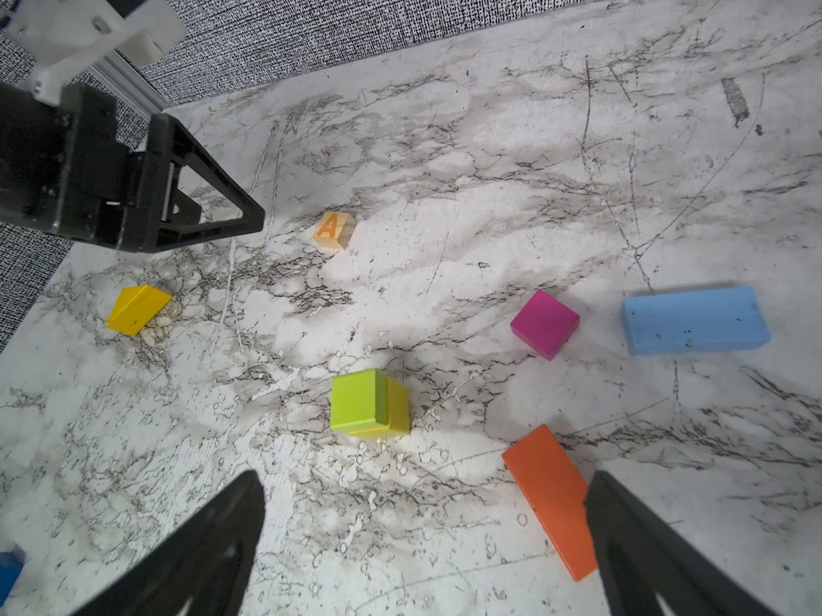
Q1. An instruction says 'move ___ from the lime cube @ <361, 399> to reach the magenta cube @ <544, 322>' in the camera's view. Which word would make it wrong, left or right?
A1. left

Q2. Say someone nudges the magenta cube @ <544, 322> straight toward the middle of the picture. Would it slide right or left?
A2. left

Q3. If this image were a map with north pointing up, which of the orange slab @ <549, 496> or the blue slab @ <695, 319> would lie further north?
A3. the blue slab

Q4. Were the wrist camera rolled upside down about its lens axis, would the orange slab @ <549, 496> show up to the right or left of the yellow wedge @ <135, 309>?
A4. left

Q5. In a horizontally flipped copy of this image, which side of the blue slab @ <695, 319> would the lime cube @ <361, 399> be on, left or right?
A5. right

